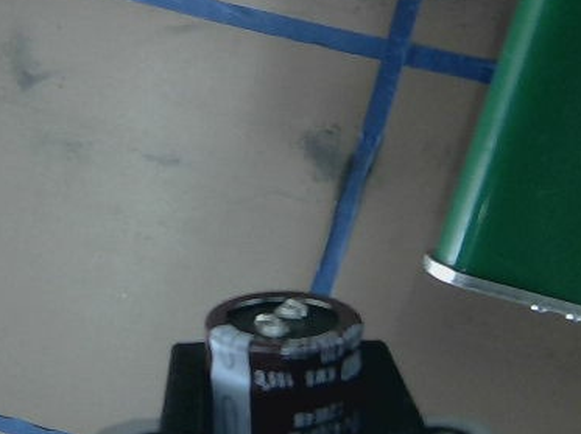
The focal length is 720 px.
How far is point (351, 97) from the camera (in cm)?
33.3
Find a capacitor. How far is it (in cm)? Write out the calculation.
Position in the image: (284, 352)
Edge pixels: (212, 395), (362, 395)
Span in pixels = 362 - 212 = 150 px
True span ≈ 2.8 cm
Distance = focal length × true span / span in pixels = 720 × 2.8 / 150 = 13.4 cm
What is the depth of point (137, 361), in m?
0.367
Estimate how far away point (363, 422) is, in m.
0.137
